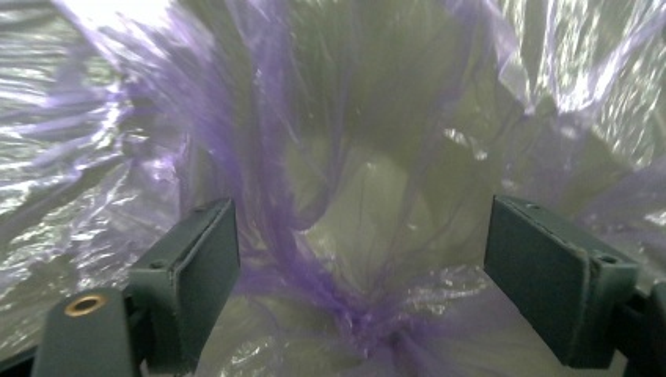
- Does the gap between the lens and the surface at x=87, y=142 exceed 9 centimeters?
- yep
